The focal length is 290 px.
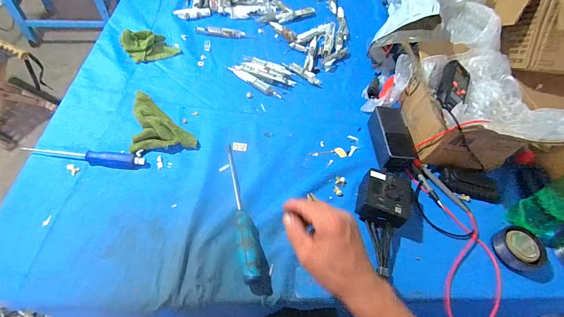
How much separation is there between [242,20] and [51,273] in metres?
0.686

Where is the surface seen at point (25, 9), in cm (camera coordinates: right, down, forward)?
(-142.9, -82.8, 161.5)

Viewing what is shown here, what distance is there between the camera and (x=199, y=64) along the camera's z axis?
657 millimetres

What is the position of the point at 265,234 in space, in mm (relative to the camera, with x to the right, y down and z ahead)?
(-25, 117, 449)

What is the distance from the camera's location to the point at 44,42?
1.549 meters

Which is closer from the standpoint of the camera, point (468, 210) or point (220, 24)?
point (468, 210)

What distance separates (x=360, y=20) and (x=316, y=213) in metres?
0.757

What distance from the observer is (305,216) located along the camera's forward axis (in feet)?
1.097

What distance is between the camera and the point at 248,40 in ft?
2.402

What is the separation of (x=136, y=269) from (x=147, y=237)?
46 millimetres

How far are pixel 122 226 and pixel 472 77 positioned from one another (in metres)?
0.714

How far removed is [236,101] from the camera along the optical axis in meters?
0.610

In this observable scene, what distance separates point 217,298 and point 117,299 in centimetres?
12.8

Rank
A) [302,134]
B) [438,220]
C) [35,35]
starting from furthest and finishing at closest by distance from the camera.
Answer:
[35,35], [302,134], [438,220]

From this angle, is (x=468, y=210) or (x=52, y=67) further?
(x=52, y=67)

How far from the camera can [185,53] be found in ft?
2.195

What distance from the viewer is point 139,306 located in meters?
0.378

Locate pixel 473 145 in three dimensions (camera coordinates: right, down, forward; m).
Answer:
(0.337, -0.022, 0.513)

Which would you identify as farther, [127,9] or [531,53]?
[127,9]

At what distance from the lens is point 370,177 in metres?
0.484

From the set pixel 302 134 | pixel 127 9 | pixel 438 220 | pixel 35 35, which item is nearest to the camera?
pixel 438 220

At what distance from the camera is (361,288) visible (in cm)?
29.9

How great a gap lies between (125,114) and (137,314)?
349mm
